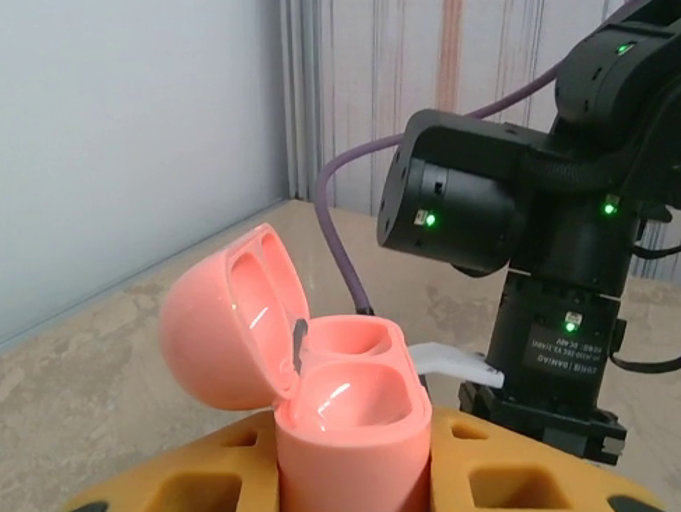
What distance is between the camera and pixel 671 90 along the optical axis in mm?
210

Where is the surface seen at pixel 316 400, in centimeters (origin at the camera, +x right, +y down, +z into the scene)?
(-0.3, 2.0, 7.6)

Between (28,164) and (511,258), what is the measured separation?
1.879 ft

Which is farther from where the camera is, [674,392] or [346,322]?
[674,392]

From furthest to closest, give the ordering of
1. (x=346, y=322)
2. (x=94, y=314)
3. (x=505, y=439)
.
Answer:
(x=94, y=314)
(x=346, y=322)
(x=505, y=439)

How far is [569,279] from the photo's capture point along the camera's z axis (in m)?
0.256

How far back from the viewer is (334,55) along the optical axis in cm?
84.2

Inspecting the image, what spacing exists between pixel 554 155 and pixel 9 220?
0.601 metres

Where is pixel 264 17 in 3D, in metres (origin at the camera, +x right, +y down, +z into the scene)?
(-0.123, -0.388, 0.873)

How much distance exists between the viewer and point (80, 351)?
21.33 inches

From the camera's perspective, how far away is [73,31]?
61.7 cm

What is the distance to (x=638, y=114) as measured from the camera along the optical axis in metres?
0.224

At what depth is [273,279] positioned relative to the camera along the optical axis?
0.100 meters

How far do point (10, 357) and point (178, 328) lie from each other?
1.841ft

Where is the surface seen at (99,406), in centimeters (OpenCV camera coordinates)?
(-20.6, 12.9, 47.2)

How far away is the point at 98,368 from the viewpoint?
1.702 feet

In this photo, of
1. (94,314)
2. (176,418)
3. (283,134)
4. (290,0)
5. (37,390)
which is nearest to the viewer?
(176,418)

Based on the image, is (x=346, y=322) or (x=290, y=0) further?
(x=290, y=0)

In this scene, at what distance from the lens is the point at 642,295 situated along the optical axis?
620 mm

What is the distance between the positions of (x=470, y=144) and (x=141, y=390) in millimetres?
380

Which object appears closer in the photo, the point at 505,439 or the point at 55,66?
the point at 505,439

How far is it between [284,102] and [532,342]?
761mm

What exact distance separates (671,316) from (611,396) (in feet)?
0.565
